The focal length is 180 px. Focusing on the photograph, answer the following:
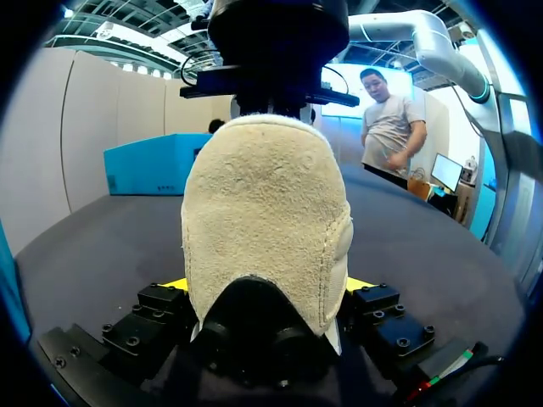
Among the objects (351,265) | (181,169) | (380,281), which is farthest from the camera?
(181,169)

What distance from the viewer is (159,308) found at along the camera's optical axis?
0.066 meters

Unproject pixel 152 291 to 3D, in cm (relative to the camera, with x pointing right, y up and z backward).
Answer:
(-6.3, -4.5, -7.3)

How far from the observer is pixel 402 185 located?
0.898 meters

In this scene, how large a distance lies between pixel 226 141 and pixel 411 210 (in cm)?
40.5

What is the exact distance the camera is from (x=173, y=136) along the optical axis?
32.1 cm

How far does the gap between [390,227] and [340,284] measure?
229 mm

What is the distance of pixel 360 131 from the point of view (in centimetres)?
157.6

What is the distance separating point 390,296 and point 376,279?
87mm

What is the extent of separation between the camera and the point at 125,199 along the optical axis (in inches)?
13.86

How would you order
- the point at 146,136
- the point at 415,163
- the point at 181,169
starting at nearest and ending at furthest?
1. the point at 181,169
2. the point at 415,163
3. the point at 146,136

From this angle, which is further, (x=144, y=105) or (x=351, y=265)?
(x=144, y=105)

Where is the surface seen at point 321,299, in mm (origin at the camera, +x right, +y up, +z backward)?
(22, -39, -67)

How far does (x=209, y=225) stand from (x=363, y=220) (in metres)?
0.262

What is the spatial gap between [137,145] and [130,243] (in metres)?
0.279

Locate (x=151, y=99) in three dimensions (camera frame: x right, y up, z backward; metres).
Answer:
(-1.489, 1.358, -1.582)

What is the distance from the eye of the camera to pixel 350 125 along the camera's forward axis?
1607mm

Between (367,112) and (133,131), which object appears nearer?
(367,112)

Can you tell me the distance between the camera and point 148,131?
5.661 feet

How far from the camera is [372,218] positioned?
0.273 metres

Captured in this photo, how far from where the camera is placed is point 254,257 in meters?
0.067

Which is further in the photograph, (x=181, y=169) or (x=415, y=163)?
(x=415, y=163)

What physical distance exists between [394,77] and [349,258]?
2.058 metres
